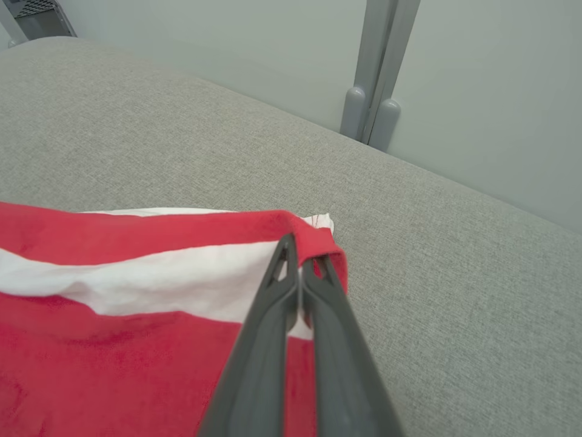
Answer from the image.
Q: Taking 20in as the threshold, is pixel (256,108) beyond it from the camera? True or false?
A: false
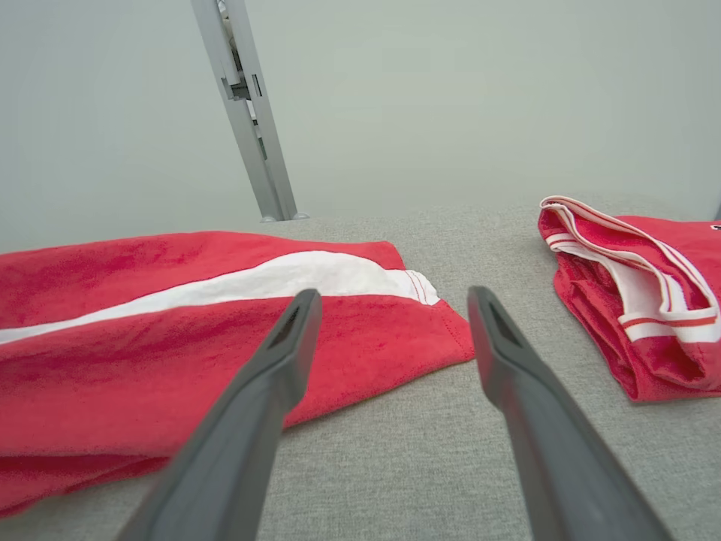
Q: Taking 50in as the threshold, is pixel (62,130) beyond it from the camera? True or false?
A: false
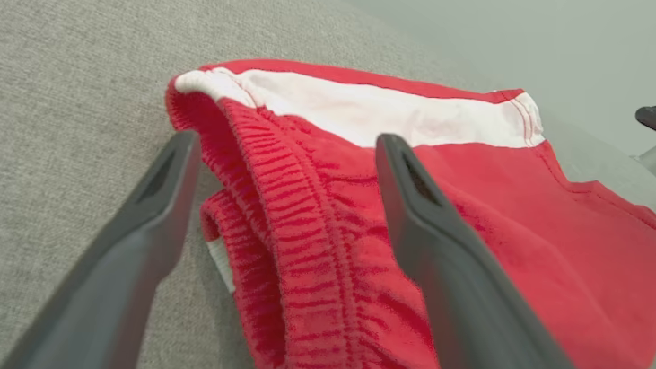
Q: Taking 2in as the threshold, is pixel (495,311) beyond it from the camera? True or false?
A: true
